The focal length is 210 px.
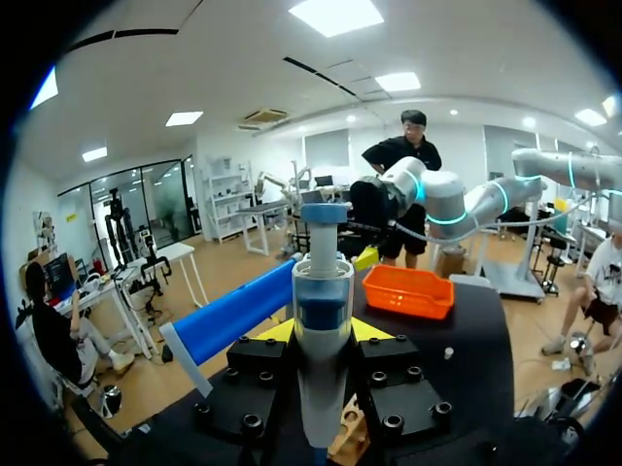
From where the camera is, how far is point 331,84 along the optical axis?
2438 mm

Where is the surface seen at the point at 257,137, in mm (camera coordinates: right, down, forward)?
(-1742, -2887, 4936)

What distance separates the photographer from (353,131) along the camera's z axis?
5.161 m

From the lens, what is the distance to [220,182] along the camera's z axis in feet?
13.983

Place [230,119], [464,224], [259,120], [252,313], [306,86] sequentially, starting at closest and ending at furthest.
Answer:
1. [252,313]
2. [464,224]
3. [306,86]
4. [230,119]
5. [259,120]

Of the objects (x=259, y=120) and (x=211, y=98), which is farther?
(x=259, y=120)

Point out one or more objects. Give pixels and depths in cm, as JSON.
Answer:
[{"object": "pipette", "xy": [323, 320], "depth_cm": 8.1}]

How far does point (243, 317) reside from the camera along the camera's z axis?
0.292m

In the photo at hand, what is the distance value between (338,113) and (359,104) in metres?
0.532

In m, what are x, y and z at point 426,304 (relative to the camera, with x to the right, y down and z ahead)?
(0.310, 0.182, 0.532)

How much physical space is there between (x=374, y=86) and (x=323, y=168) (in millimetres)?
3666

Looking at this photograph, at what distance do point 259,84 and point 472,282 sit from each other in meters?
3.463

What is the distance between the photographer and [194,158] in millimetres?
3847

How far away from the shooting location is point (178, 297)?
2122 mm

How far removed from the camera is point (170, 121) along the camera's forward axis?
2.367 metres

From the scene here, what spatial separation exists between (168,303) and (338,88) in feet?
12.961

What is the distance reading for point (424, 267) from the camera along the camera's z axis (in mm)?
2416

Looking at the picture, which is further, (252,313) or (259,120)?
(259,120)
